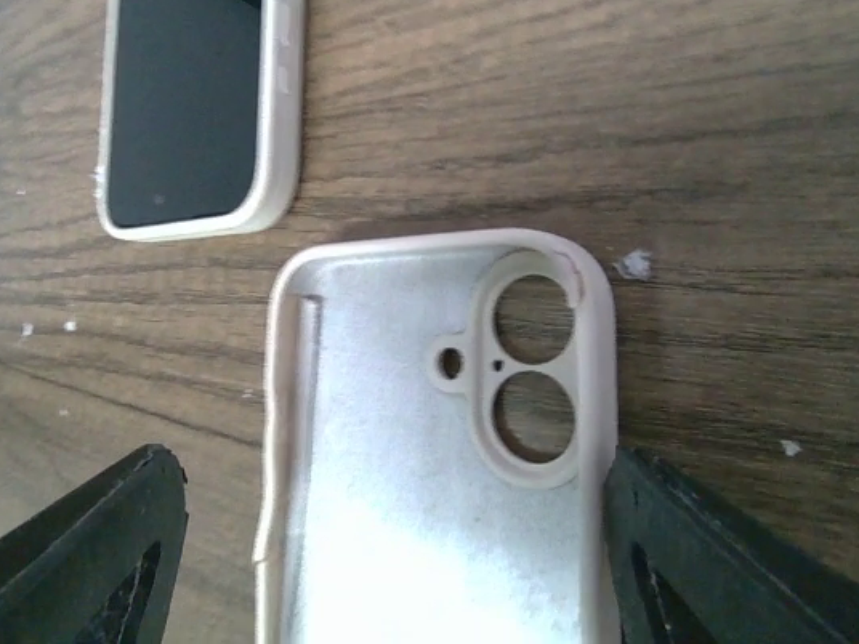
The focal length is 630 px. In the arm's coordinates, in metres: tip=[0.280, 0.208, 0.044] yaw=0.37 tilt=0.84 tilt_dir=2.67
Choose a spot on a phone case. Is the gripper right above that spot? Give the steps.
Phone case: pixel (407, 531)
Going straight down, the gripper lands at: (491, 458)
Offset right in the image: about -0.020 m
Offset up in the image: about -0.017 m
Image right, in the arm's axes = (cos(yaw), sin(yaw)) = (cos(0.37), sin(0.37)) = (0.932, 0.362)
Image up, in the arm's axes = (-sin(yaw), cos(yaw)) = (-0.362, 0.932)
Move = offset right * image right + offset up * image up = -0.020 * (0.932, 0.362) + (-0.017) * (-0.362, 0.932) = (-0.012, -0.023) m
New position = tip + move = (0.280, 0.208) + (-0.012, -0.023) = (0.268, 0.185) m
Distance to move = sqrt((-0.012)^2 + (-0.023)^2) = 0.026 m
Lined up (within 0.02 m)? 0.026 >= 0.02, so no
